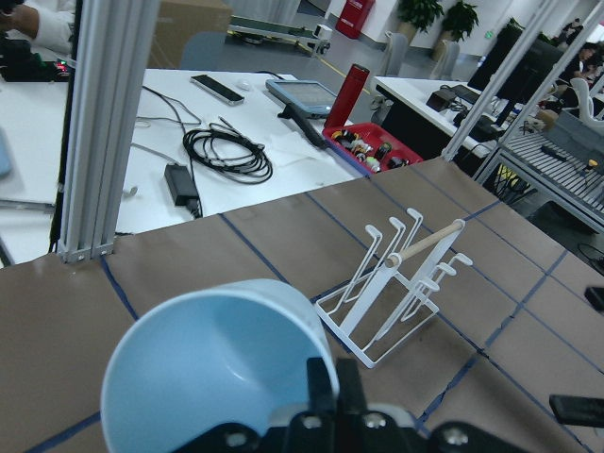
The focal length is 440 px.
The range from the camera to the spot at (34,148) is 85.1 centimeters.
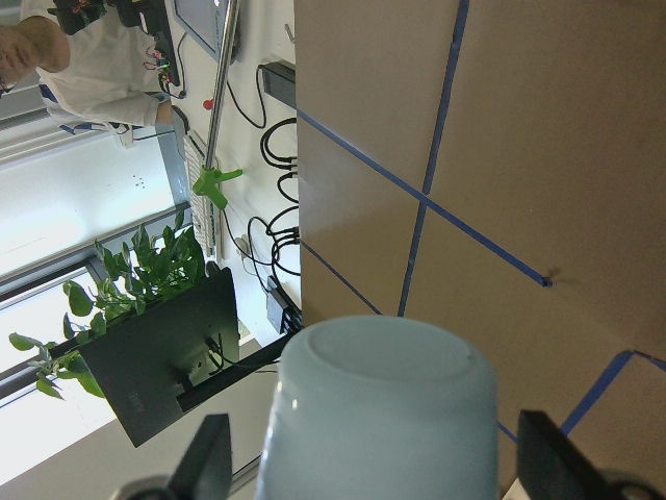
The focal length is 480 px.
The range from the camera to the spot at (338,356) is 13.1 centimeters.
